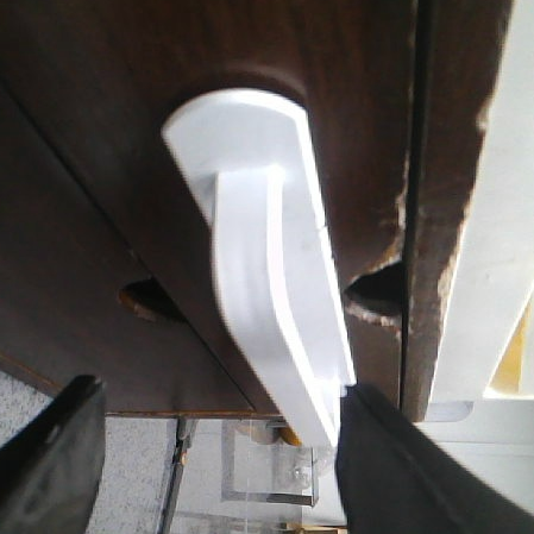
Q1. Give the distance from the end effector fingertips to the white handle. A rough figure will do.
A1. About 4 cm

